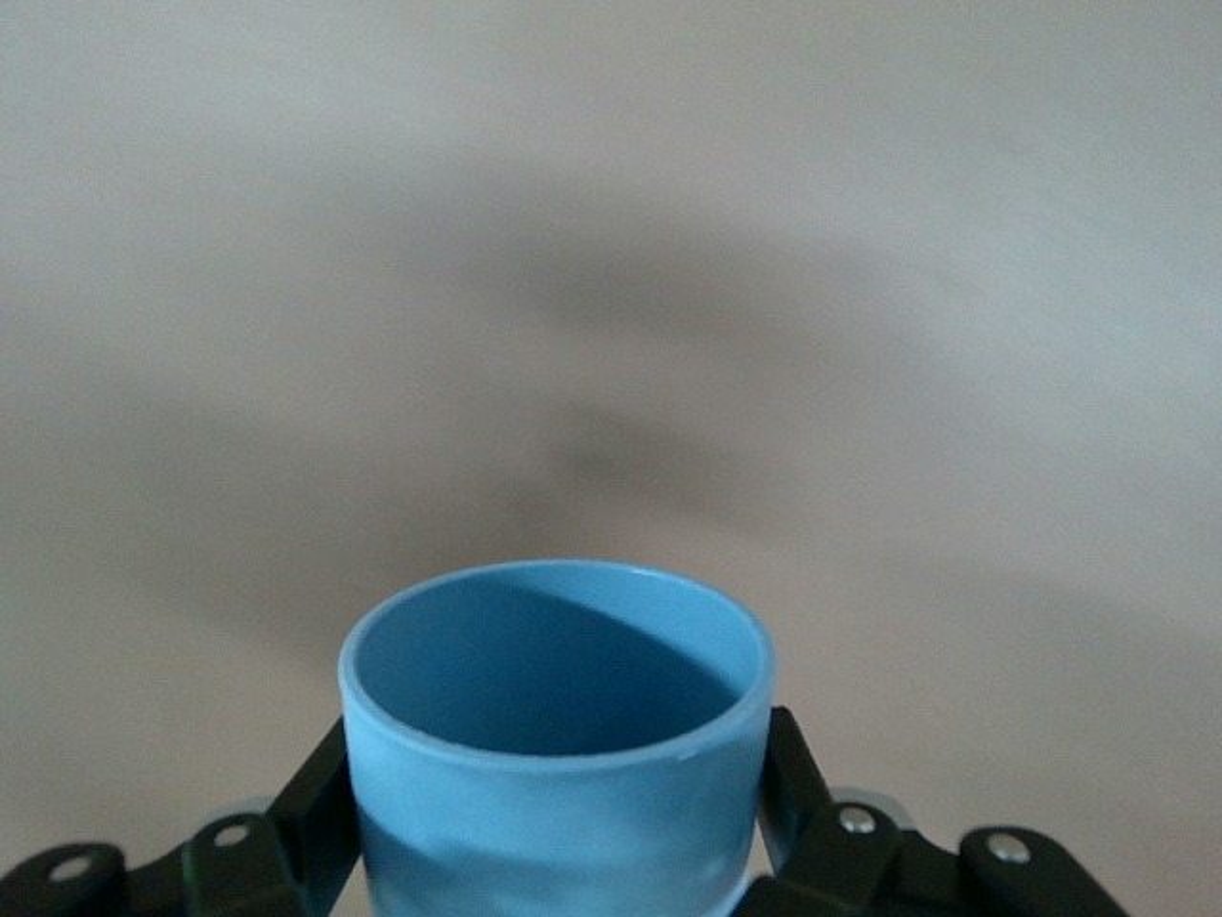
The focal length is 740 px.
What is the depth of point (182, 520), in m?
0.388
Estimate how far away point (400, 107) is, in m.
0.302
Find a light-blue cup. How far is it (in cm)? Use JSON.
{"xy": [558, 717], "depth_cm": 17.1}
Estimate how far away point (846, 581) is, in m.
0.298
